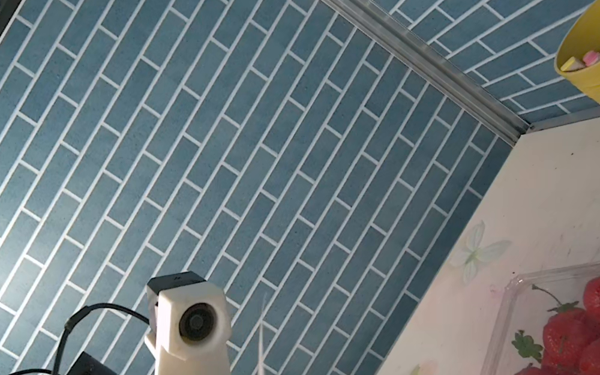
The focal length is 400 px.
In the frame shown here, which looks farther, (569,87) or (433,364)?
(569,87)

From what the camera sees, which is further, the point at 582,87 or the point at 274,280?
the point at 274,280

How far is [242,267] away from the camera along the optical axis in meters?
0.718

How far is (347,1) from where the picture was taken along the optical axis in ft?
2.472

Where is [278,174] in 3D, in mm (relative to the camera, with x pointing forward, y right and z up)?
(736, -44, 18)

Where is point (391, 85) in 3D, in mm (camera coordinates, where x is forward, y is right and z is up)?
(782, 157, 165)

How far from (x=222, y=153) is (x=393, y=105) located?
31.8cm

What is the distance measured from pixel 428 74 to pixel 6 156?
0.749 metres

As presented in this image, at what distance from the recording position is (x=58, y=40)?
670 mm

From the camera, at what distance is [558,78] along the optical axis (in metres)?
0.664

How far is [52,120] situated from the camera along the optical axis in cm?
66.2

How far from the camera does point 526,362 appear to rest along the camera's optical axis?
1.332ft

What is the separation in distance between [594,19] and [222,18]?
1.686 feet

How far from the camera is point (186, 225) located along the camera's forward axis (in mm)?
700

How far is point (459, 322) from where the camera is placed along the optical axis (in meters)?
0.614

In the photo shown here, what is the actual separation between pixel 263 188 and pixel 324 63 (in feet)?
0.767

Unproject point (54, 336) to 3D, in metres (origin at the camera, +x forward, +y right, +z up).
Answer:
(0.644, -0.438, -0.246)

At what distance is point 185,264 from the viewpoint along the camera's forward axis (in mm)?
696

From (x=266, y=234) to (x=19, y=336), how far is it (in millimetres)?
471

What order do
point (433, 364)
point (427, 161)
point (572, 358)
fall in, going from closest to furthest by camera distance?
point (572, 358)
point (433, 364)
point (427, 161)

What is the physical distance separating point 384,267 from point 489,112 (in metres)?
0.314

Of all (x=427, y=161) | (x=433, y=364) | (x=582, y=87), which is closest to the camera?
(x=582, y=87)

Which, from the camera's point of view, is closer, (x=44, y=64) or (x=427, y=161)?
(x=44, y=64)
